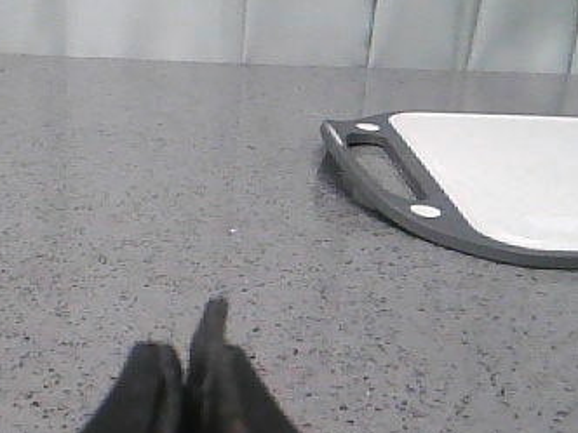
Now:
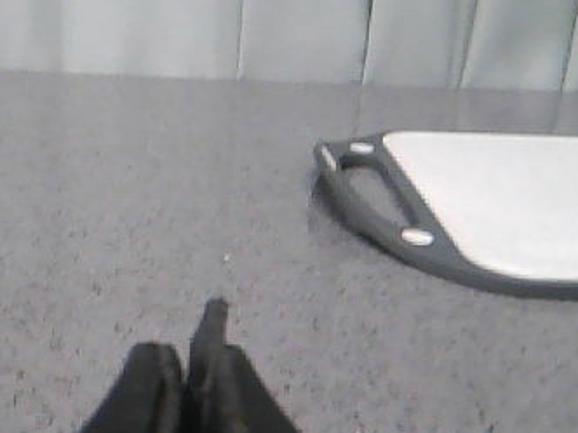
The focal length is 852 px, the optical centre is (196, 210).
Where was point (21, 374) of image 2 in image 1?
[27, 339]
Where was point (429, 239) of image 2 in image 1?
[437, 212]
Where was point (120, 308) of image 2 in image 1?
[127, 277]
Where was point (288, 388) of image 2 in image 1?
[296, 353]
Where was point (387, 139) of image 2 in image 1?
[393, 119]
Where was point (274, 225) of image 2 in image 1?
[280, 200]
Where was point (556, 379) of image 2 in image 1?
[567, 345]
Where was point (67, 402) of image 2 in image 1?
[73, 365]
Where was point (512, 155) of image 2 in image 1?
[520, 135]
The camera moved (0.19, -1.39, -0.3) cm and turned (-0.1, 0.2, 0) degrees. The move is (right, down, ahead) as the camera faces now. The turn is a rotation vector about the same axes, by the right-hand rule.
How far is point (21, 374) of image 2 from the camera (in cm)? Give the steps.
Match in image 1: (27, 339)
Lens distortion: small
With the camera's turn undone = (27, 339) rotated by (0.1, -0.2, 0) degrees = (24, 338)
Disparity in y = 338 − 374 = -36 px
Pixels from centre = 338 − 210 = 128 px
Depth = (focal length × move down − pixels from centre × move ahead) ÷ disparity = (852 × (-1.39) − 128 × (-0.3)) ÷ (-36) = (-1184.28 − (-38.4)) ÷ (-36) = -1145.88 ÷ (-36) = 31.8 cm
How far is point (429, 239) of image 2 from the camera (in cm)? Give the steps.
Match in image 1: (437, 212)
Lens distortion: small
With the camera's turn undone = (437, 212) rotated by (0.1, -0.2, 0) degrees = (434, 211)
Disparity in y = 211 − 239 = -28 px
Pixels from centre = 211 − 210 = 1 px
Depth = (focal length × move down − pixels from centre × move ahead) ÷ disparity = (852 × (-1.39) − 1 × (-0.3)) ÷ (-28) = (-1184.28 − (-0.3)) ÷ (-28) = -1183.98 ÷ (-28) = 42.3 cm
